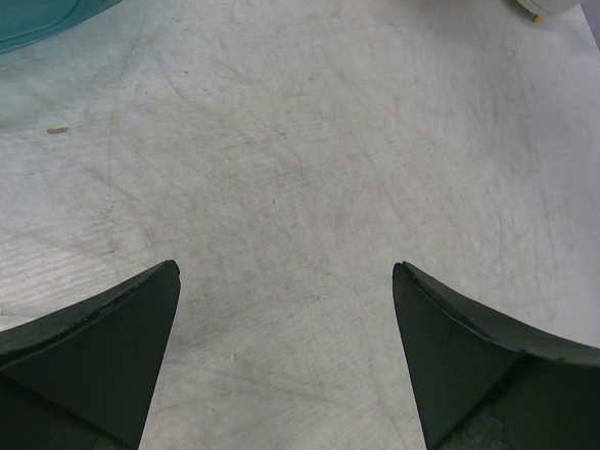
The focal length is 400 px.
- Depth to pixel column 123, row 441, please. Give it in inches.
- Approximately 4.1 in.
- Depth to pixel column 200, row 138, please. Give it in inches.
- Approximately 10.7 in.
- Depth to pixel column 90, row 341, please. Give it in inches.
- Approximately 3.4 in.
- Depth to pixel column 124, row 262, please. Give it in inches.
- Approximately 9.2 in.
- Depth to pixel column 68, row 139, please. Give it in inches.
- Approximately 9.2 in.
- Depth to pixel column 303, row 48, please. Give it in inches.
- Approximately 12.9 in.
